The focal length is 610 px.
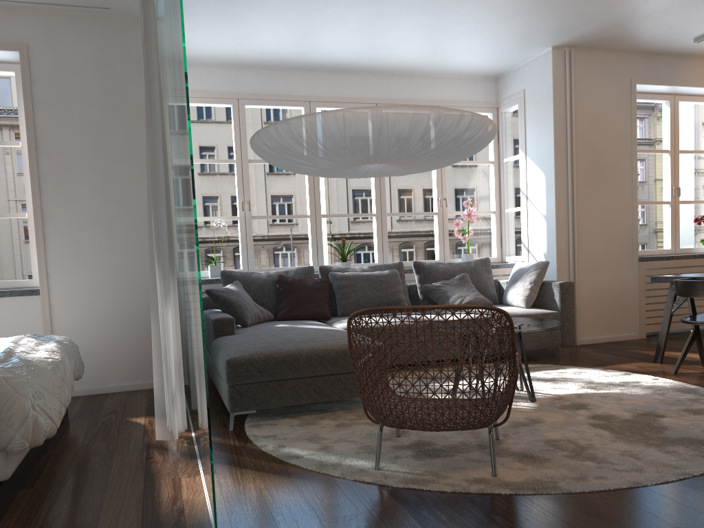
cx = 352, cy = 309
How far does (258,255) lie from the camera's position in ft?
196

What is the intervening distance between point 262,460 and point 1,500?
1053mm

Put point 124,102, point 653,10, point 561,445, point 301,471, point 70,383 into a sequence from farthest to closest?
point 653,10 → point 124,102 → point 70,383 → point 561,445 → point 301,471

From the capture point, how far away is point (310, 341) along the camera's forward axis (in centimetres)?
366

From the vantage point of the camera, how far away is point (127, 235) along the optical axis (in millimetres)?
4584

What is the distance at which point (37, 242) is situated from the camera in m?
4.39

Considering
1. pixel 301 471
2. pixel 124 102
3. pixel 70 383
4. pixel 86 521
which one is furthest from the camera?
pixel 124 102

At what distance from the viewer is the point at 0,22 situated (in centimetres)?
425

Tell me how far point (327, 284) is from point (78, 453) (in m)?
2.68

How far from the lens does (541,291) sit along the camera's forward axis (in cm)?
535

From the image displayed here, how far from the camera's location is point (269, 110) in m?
58.7

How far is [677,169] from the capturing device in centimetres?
640

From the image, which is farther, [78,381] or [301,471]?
[78,381]

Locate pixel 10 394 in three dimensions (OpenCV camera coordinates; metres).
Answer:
(-1.25, 0.31, 2.23)

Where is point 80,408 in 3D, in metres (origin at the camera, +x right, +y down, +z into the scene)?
(-1.83, 0.67, 4.10)

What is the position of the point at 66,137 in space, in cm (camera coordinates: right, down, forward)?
(-208, -125, 442)

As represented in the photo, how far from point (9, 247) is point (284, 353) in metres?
61.9

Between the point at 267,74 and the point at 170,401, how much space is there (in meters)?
3.84

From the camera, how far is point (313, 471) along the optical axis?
2637mm

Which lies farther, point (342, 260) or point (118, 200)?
point (342, 260)

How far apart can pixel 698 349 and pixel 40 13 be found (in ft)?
17.5

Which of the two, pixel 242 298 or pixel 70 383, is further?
pixel 242 298

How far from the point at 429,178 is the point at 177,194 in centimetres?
5339
